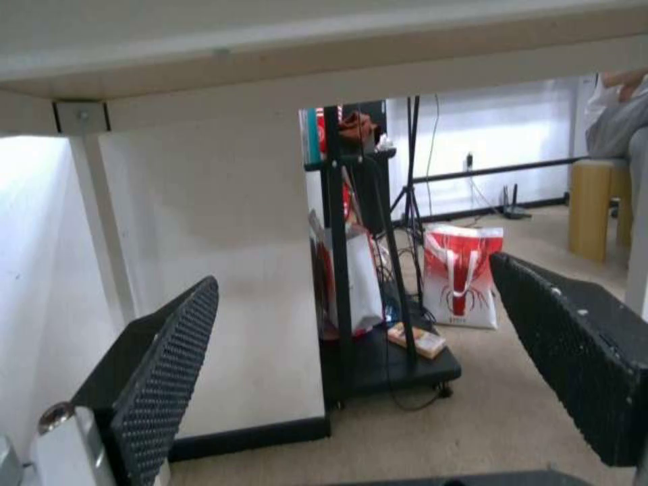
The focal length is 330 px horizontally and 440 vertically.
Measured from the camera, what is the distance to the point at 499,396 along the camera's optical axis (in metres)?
0.99

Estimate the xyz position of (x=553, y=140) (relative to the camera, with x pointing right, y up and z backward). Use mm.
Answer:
(2049, 740, -2954)

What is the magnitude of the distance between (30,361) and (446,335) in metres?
1.33

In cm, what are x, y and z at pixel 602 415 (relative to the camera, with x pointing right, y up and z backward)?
(6.0, -2.7, -7.2)

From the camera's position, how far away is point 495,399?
0.98m

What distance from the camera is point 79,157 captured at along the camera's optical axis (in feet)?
2.12

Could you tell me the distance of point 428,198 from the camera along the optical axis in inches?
117.92

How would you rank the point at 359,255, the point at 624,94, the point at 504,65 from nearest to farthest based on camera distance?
1. the point at 504,65
2. the point at 359,255
3. the point at 624,94

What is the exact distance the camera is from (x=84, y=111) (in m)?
0.60

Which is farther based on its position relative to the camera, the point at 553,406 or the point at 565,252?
the point at 565,252

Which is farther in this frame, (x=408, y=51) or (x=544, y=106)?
(x=544, y=106)

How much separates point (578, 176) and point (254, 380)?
1983mm

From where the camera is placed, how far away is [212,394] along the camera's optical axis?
88.1cm

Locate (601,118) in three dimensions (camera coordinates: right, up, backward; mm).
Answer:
(1457, 523, -1738)

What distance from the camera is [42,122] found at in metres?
0.54

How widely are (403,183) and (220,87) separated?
7.952 ft

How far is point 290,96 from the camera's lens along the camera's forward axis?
644 mm

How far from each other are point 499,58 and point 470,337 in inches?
33.98

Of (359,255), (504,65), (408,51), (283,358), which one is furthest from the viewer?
(359,255)

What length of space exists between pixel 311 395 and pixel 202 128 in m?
0.59

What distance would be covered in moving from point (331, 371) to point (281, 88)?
2.191ft

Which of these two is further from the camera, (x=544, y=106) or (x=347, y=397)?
(x=544, y=106)

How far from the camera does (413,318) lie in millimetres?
1254
